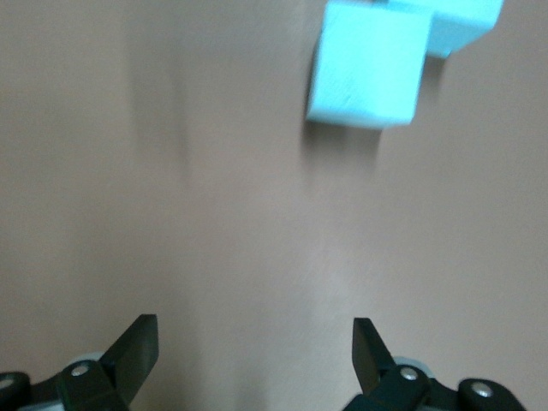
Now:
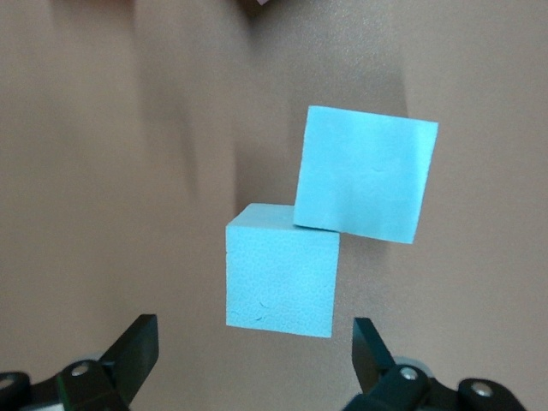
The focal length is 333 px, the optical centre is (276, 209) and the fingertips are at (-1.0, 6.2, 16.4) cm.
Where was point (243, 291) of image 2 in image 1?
[335, 68]
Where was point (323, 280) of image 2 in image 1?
[412, 59]
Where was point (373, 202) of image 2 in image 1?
out of view
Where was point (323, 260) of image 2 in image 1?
[414, 39]
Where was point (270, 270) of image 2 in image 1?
[363, 47]
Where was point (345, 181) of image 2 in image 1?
out of view
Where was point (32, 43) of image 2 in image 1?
out of view
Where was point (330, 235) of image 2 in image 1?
[424, 13]
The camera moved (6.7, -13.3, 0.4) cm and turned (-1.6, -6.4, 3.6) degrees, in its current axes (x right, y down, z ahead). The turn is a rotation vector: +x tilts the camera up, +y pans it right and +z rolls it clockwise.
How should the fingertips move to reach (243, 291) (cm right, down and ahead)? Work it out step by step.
In image 1: (335, 68)
Lens distortion: small
With the camera's turn undone = (335, 68) rotated by (1.6, 6.4, -3.6) degrees = (366, 48)
Parallax in y = 48 − 291 = -243 px
Pixels from centre = 48 − 209 = -161 px
Depth = (focal length × move down − pixels from centre × move ahead) ÷ parallax = (333 × (-13.3) − (-161) × 0.4) ÷ (-243) = (-4428.9 − (-64.4)) ÷ (-243) = -4364.5 ÷ (-243) = 18.0 cm
Right of the camera = (x − centre x) × depth ÷ focal length = (243 − 276) × 18.0 ÷ 333 = -1.8 cm
Down from the camera = (y − centre y) × depth ÷ focal length = (291 − 209) × 18.0 ÷ 333 = 4.4 cm
From the fingertips = (right, down, depth) − fingertips = (-1.8, 4.4, 18.0) − (-1.0, 6.2, 16.4) = (-0.8, -1.8, 1.6) cm
Between the fingers? no
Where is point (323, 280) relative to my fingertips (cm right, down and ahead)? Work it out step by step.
In image 1: (412, 59)
Lens distortion: small
With the camera's turn undone = (412, 59) rotated by (1.6, 6.4, -3.6) degrees = (449, 29)
Parallax in y = 29 − 280 = -251 px
Pixels from centre = 29 − 209 = -180 px
Depth = (focal length × move down − pixels from centre × move ahead) ÷ parallax = (333 × (-13.3) − (-180) × 0.4) ÷ (-251) = (-4428.9 − (-72)) ÷ (-251) = -4356.9 ÷ (-251) = 17.4 cm
Right of the camera = (x − centre x) × depth ÷ focal length = (323 − 276) × 17.4 ÷ 333 = 2.5 cm
Down from the camera = (y − centre y) × depth ÷ focal length = (280 − 209) × 17.4 ÷ 333 = 3.7 cm
From the fingertips = (right, down, depth) − fingertips = (2.5, 3.7, 17.4) − (-1.0, 6.2, 16.4) = (3.5, -2.5, 1.0) cm
Between the fingers? no
